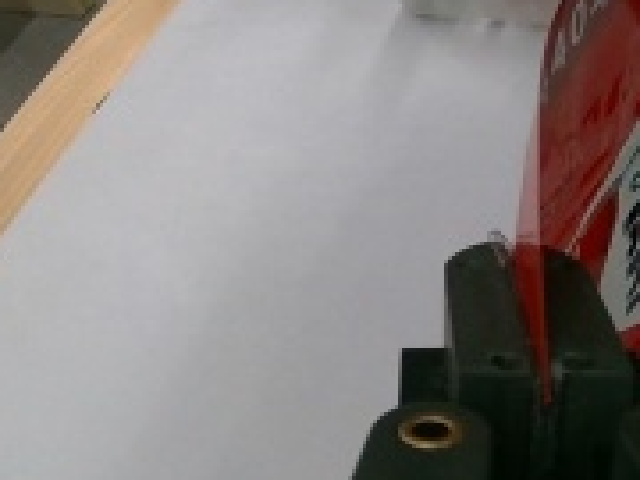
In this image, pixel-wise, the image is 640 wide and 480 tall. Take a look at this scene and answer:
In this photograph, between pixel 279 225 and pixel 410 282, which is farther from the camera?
pixel 279 225

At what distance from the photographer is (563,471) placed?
0.08m

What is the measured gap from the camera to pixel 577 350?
0.08m

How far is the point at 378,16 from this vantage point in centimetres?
44.1

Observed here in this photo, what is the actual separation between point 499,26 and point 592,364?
356 mm

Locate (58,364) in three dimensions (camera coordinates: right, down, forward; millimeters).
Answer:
(-119, 58, 377)

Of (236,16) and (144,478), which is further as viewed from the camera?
(236,16)

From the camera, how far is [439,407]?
0.07 metres

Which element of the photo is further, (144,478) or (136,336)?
(136,336)

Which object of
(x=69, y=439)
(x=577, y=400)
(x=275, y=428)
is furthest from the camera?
(x=69, y=439)

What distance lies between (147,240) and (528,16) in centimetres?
22.5

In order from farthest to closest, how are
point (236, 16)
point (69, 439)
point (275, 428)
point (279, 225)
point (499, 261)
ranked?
point (236, 16)
point (279, 225)
point (69, 439)
point (275, 428)
point (499, 261)

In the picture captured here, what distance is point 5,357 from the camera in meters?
0.39

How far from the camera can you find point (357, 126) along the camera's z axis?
398 millimetres

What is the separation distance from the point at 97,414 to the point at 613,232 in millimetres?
278

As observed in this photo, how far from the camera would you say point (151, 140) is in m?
0.45

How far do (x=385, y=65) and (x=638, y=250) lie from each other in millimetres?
292

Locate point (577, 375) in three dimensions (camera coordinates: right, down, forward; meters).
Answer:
(0.027, 0.014, 0.077)

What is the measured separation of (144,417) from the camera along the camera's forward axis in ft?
1.12

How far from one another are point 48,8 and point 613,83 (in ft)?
5.88

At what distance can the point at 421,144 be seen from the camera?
376 millimetres

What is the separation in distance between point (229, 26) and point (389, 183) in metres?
0.17

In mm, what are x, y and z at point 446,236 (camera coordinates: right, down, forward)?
(57, -2, 340)
